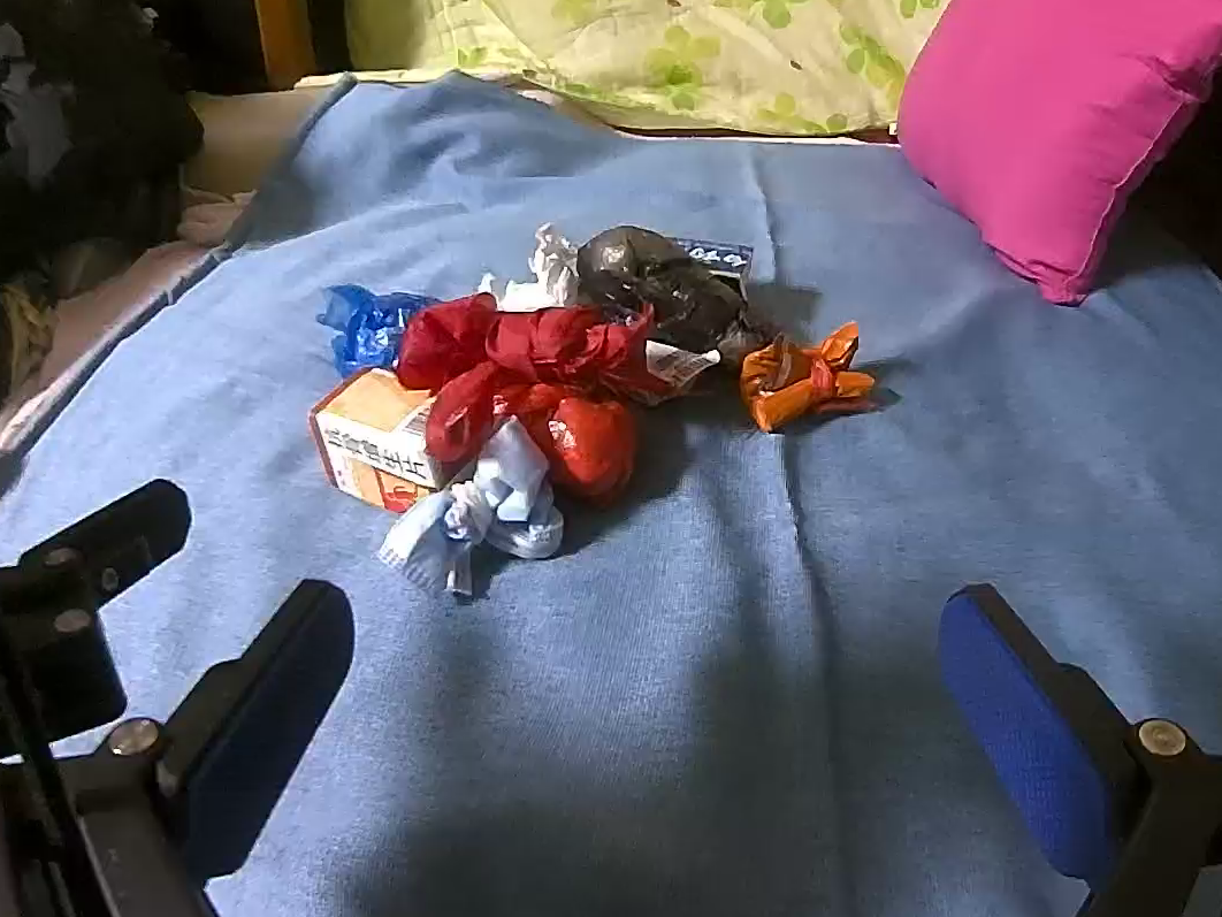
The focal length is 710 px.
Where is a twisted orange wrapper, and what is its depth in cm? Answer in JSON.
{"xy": [801, 386], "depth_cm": 34.9}
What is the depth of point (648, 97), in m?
0.853
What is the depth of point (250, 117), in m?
0.765
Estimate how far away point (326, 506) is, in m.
0.328
